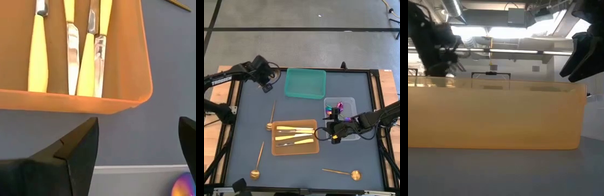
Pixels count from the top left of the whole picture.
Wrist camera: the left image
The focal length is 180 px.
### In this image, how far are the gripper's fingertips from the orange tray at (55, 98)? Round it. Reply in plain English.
I'd put it at 3 in.

